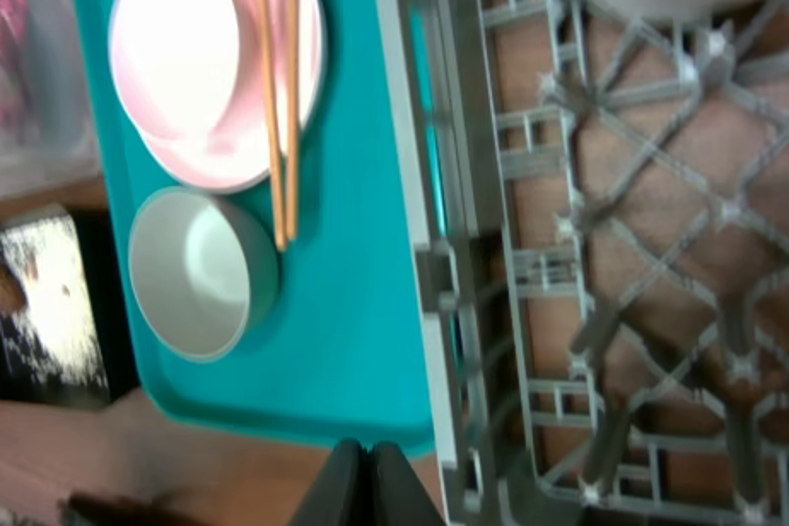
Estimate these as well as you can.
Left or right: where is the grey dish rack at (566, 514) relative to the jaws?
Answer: right
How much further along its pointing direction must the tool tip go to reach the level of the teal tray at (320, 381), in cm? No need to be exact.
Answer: 26 centimeters
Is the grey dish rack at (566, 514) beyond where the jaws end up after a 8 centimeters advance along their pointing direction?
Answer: yes
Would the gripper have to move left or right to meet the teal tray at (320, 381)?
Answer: left
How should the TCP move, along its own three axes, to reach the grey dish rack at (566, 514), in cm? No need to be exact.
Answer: right by 10 centimeters, then down by 17 centimeters, then forward by 14 centimeters
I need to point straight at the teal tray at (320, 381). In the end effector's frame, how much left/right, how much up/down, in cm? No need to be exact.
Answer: left by 3 centimeters, then down by 17 centimeters
